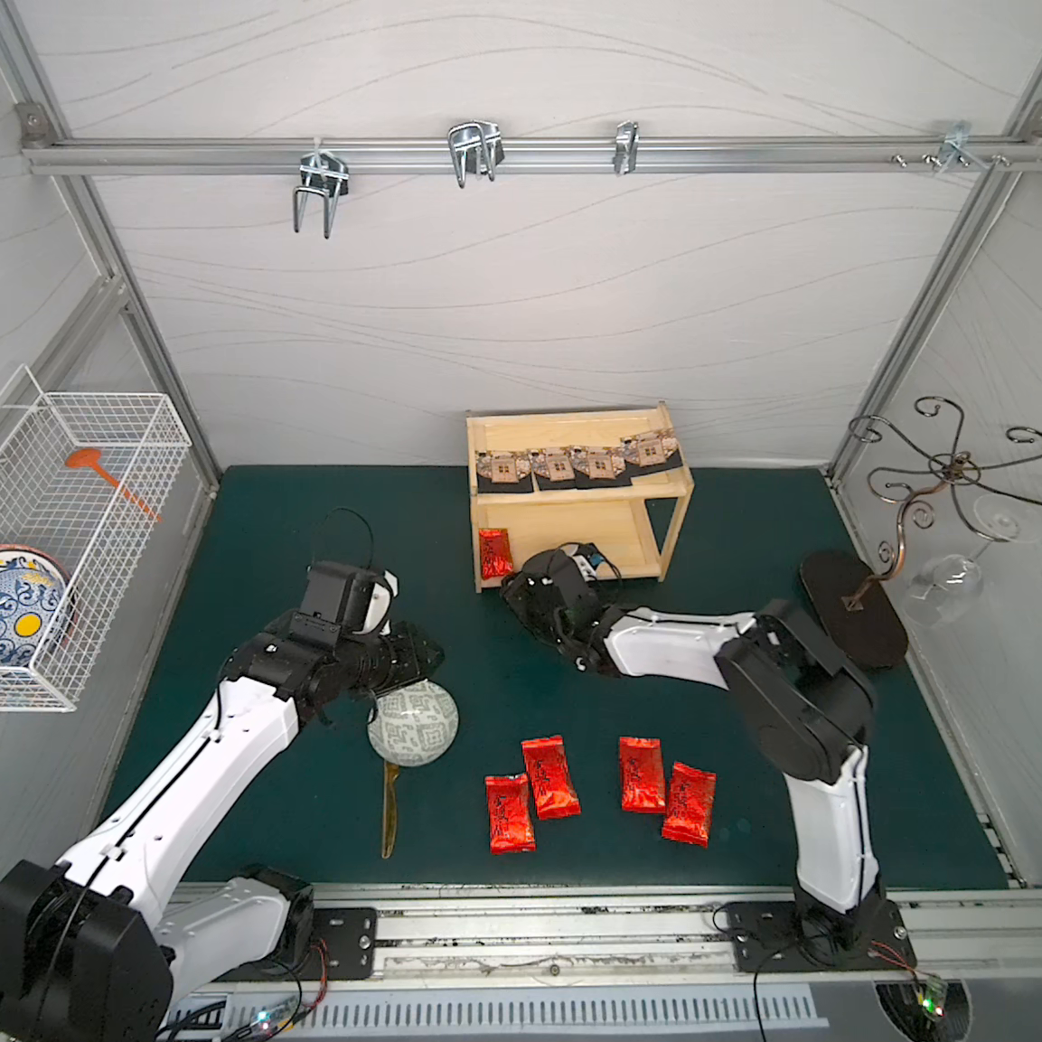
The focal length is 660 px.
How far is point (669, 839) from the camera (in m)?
0.815
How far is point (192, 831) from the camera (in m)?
0.454
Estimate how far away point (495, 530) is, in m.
1.090
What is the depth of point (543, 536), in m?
1.111
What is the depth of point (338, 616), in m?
0.624
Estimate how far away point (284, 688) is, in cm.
54.2
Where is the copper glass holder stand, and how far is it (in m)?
(857, 604), 1.025 m
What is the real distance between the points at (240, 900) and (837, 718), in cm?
54.3
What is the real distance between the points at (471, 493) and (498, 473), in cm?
6.1
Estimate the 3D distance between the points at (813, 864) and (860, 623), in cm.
48.8
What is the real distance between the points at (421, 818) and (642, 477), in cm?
53.9
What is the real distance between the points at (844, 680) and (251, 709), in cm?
49.0
